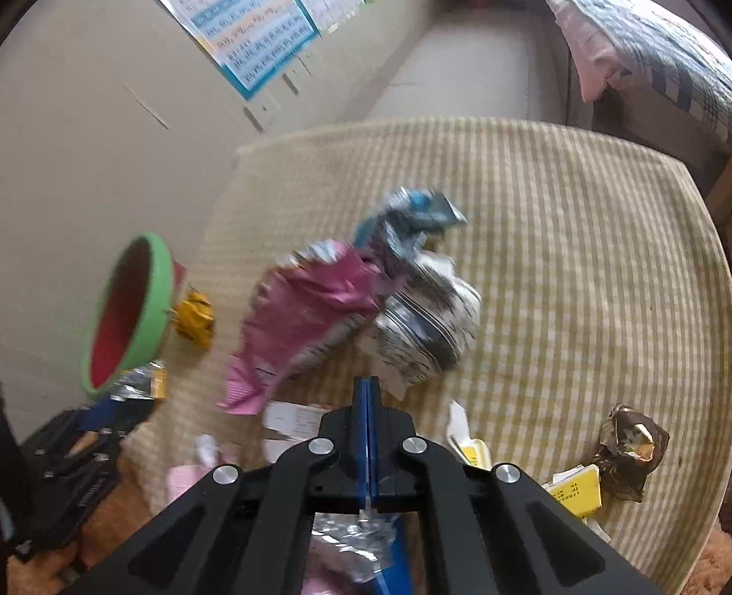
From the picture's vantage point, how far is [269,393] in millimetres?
178

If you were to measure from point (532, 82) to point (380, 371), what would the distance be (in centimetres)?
130.2

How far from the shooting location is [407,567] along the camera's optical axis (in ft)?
0.390

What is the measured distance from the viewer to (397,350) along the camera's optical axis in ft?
0.503

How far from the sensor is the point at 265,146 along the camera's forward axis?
13.50 inches

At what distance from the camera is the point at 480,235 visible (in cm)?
20.4

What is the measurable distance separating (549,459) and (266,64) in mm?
917

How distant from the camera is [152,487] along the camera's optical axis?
0.688 feet

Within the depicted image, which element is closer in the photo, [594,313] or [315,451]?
[315,451]

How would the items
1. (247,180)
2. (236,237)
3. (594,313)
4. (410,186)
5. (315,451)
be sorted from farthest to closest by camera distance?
1. (247,180)
2. (236,237)
3. (410,186)
4. (594,313)
5. (315,451)

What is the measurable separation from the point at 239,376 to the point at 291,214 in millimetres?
161

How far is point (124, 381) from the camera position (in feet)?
0.518

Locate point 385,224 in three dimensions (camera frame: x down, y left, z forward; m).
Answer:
(-0.047, -0.012, 0.189)

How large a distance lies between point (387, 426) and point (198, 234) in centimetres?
67.3

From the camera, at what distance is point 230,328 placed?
25.1cm

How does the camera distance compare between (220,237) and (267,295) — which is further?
(220,237)

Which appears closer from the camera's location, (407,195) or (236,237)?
(407,195)

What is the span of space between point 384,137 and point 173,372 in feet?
1.062

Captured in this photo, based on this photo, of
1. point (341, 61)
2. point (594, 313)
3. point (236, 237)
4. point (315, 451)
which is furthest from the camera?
point (341, 61)

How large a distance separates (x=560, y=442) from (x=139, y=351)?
0.386m

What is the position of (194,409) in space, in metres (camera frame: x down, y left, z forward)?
(0.103, 0.160, 0.234)

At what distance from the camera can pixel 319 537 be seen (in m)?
0.123

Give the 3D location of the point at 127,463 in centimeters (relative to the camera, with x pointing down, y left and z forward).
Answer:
(18.3, 27.1, 22.0)
